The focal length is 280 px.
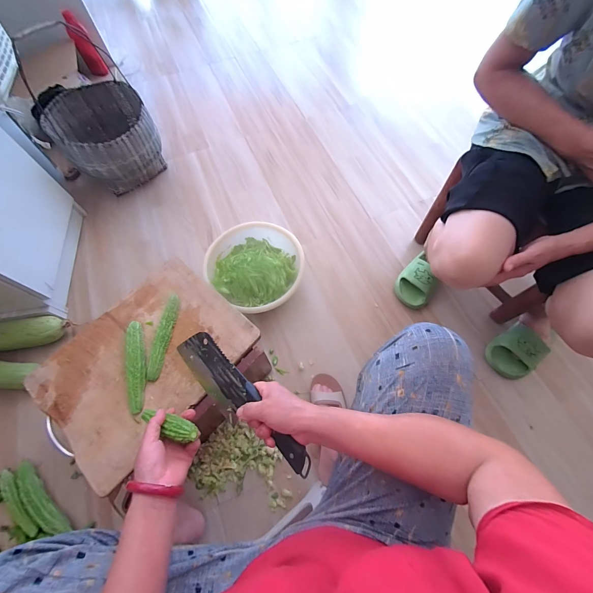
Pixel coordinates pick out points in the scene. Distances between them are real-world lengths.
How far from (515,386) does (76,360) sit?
1.063 meters

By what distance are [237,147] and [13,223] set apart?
0.773m

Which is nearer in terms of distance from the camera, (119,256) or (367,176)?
(119,256)

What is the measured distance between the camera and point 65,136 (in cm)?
95.4

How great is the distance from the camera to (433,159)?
42.93 inches

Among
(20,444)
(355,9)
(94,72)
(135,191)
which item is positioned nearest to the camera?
(20,444)

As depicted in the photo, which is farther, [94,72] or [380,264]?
[94,72]

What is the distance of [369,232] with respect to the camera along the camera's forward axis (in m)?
0.976

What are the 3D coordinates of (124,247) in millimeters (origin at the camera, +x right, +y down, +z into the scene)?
(-572, -163, 927)

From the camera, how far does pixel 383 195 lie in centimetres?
103.8

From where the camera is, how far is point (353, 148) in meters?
1.119

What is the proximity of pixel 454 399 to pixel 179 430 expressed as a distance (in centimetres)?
39.1

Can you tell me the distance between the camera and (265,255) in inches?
33.87

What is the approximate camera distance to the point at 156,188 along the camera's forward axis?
3.470 ft

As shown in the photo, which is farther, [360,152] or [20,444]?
[360,152]

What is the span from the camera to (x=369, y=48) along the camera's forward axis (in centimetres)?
159.4

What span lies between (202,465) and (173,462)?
34.2 cm

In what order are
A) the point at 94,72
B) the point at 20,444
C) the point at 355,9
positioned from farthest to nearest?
the point at 355,9, the point at 94,72, the point at 20,444

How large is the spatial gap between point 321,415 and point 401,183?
96.0 cm

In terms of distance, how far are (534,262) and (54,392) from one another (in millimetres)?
920

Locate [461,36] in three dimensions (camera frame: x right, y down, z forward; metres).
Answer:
(0.839, -1.326, 1.428)

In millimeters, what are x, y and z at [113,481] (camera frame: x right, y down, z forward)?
(-320, 322, 495)

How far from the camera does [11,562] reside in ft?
1.082
